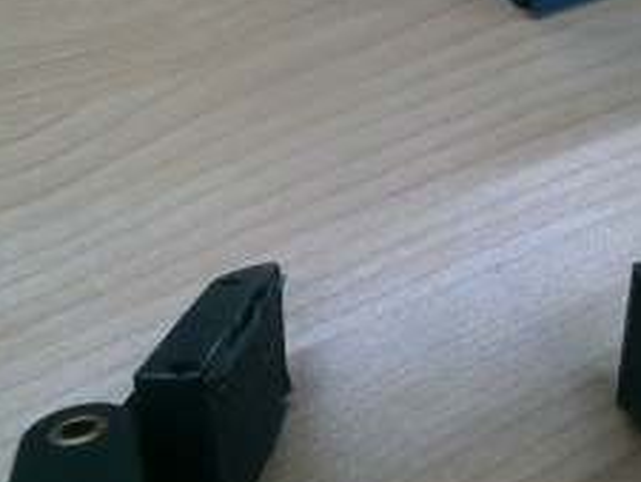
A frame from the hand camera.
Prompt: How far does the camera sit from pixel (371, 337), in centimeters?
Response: 11.1

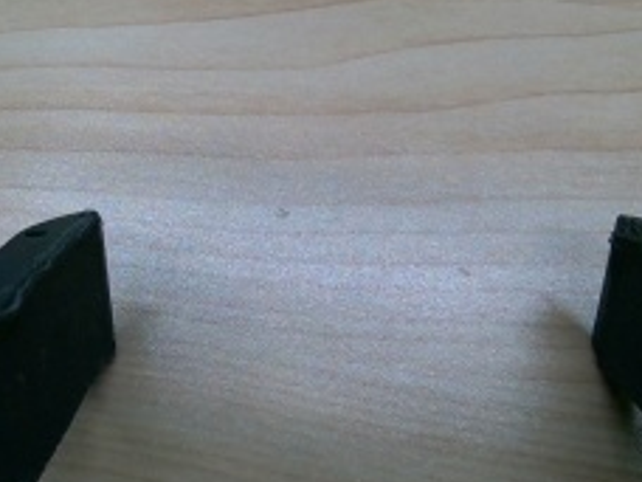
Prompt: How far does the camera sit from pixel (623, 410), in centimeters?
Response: 9.9

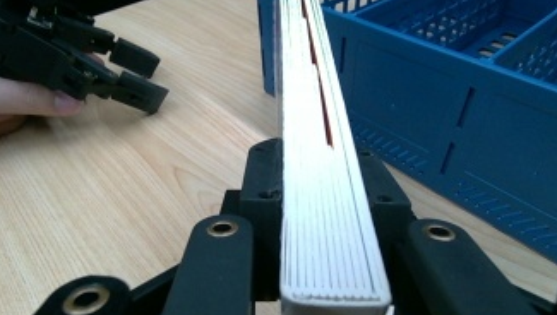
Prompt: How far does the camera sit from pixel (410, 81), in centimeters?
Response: 20.7

